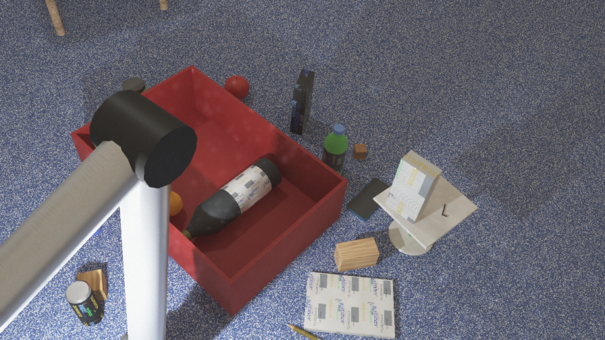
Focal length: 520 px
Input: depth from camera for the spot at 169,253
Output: approx. 1.30 meters
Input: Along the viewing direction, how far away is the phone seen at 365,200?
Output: approx. 1.46 meters
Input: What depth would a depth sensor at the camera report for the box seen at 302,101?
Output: approx. 1.50 meters
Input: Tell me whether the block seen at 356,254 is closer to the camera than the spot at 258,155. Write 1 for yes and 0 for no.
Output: 1
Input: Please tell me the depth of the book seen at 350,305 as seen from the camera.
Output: approx. 1.25 meters
